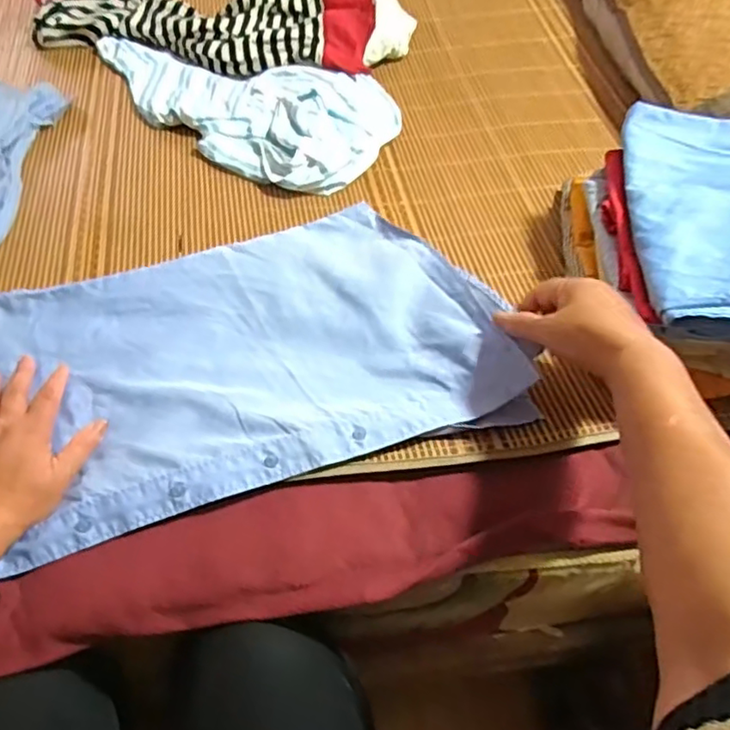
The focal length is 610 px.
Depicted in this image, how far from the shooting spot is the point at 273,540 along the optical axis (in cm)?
47.3

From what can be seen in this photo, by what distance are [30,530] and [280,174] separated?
0.486 meters

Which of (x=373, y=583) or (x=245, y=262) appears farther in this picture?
(x=245, y=262)

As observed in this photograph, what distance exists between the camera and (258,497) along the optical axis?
0.484 metres

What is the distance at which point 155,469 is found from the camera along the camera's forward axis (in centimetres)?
47.4

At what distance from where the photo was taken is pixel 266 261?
62.7 cm

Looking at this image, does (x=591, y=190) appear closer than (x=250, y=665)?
No

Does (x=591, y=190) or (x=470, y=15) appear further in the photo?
(x=470, y=15)

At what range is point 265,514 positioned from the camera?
479 millimetres

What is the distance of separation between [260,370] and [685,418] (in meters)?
0.338

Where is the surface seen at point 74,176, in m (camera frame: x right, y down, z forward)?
(-0.354, -0.227, 0.710)

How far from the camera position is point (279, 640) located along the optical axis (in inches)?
17.40

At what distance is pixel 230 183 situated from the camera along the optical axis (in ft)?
2.399

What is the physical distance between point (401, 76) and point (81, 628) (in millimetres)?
834

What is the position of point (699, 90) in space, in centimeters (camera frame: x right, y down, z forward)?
(38.1, -31.7, 80.7)

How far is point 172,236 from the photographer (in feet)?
2.201

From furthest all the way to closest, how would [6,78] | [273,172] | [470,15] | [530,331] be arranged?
1. [470,15]
2. [6,78]
3. [273,172]
4. [530,331]

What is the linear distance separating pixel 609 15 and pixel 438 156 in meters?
0.367

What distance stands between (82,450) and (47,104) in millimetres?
522

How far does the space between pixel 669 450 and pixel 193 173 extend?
1.947 ft

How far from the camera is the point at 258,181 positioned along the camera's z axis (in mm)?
736

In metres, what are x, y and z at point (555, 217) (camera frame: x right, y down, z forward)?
(0.212, -0.167, 0.762)

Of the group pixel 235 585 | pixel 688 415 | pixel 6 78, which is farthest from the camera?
pixel 6 78
